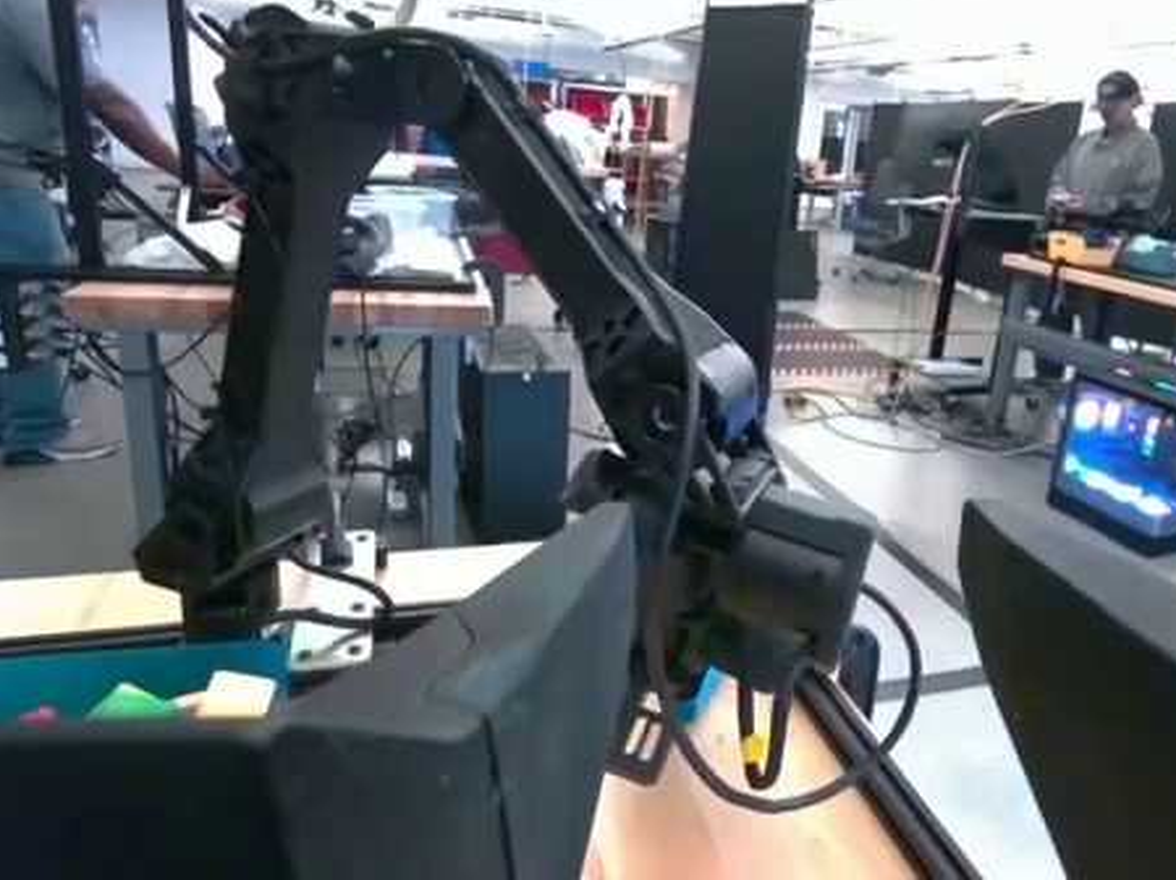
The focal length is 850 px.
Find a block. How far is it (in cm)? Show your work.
Location: (242, 695)
Opposite edges: (205, 695), (273, 695)
Span in pixels = 273 - 205 = 68 px
Real span: about 3.7 cm
Distance from the camera = focal length * real span / span in pixels = 850 * 3.7 / 68 = 46.2 cm
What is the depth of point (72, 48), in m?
1.55
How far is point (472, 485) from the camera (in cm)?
230.3
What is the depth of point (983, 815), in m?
1.65
